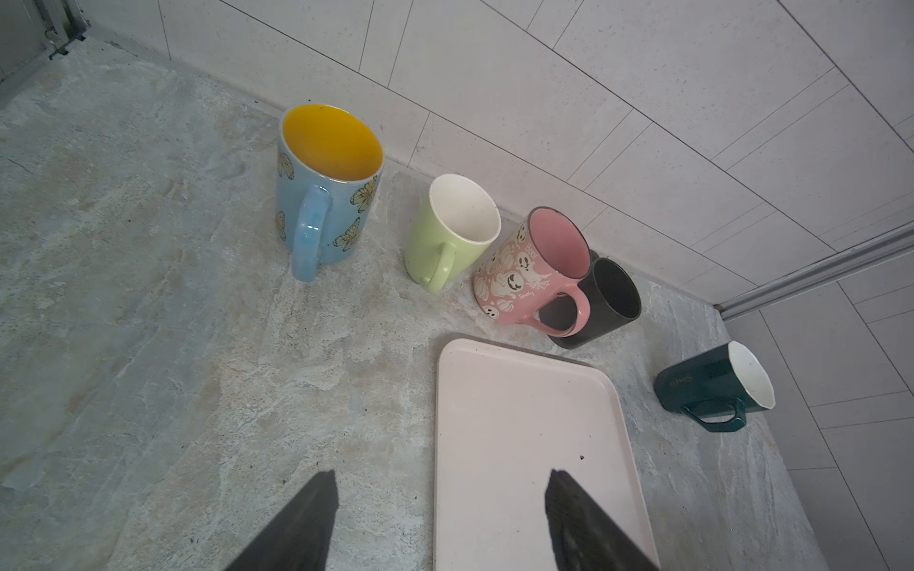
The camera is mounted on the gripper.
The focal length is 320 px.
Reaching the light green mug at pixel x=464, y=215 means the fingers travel 3.0 cm right, 1.0 cm up and 30.0 cm forward.
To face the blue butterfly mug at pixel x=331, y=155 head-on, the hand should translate 10.3 cm left and 6.9 cm up.
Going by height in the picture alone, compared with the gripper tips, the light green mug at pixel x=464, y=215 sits higher.
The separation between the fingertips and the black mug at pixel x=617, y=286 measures 40.6 cm.
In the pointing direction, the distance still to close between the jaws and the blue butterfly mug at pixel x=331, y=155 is 27.5 cm.
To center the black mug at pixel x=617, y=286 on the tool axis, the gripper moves 23.6 cm right and 8.2 cm down.
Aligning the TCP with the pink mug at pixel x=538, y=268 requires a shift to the right.
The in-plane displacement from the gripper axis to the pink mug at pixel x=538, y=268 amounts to 10.2 cm right and 2.9 cm down.
